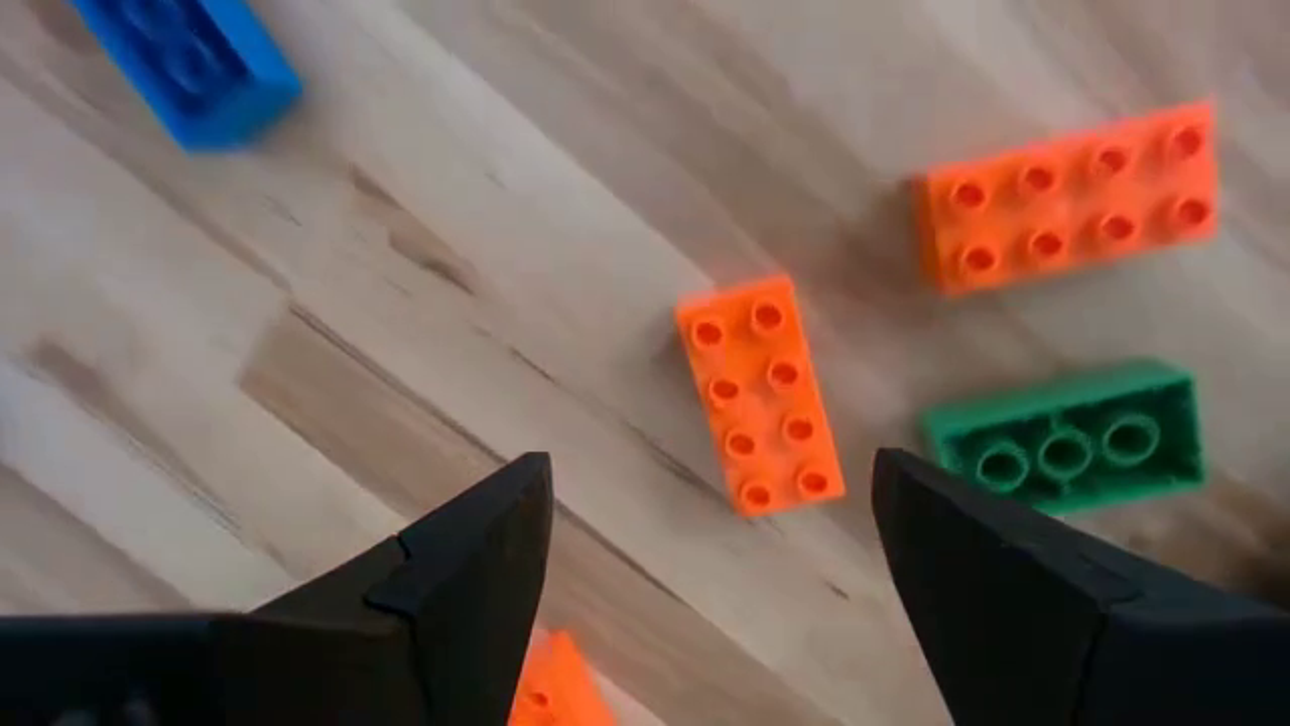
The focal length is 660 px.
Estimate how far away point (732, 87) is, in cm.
18.3
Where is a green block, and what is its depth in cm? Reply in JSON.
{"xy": [1065, 428], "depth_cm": 16.8}
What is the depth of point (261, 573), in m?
0.246
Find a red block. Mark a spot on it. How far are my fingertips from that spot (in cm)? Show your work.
Where the fingertips would meet: at (720, 477), depth: about 10.9 cm
Red block: at (760, 404), depth: about 17.7 cm
Ahead = object depth - fingertip depth = 17.7 - 10.9 = 6.8 cm
Right of the fingertips: about 1.8 cm
Down from the fingertips: about -0.8 cm
Straight-line distance = sqrt(ahead^2 + right^2 + down^2) = sqrt(6.8^2 + 1.8^2 + (-0.8)^2) = 7.1 cm
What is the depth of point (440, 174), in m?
0.199
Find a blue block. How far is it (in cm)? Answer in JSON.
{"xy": [192, 73], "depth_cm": 17.7}
